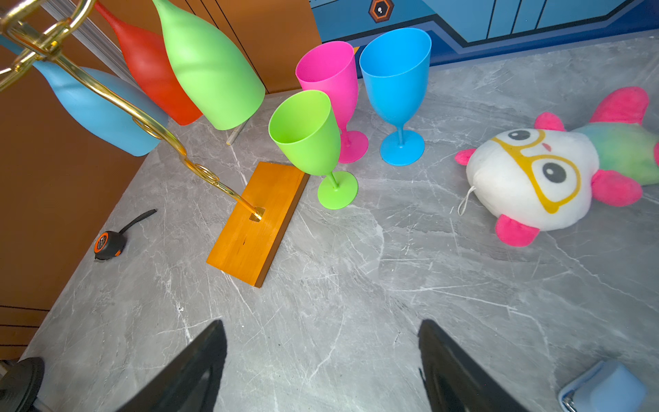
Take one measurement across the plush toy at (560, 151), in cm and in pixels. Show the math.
Real span ≈ 12.5 cm
Edge pixels: (545, 112), (585, 213)
Span in pixels = √((585 − 545)² + (213 − 112)²) = 109 px
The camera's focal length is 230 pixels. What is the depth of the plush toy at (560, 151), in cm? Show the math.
Depth = focal length × real span ÷ span in pixels = 230 × 12.5 ÷ 109 = 26.4 cm
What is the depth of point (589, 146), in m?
0.24
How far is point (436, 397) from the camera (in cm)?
8.1
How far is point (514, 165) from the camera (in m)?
0.25
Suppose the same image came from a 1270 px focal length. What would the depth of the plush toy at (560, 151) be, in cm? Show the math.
Depth = focal length × real span ÷ span in pixels = 1270 × 12.5 ÷ 109 = 145.6 cm
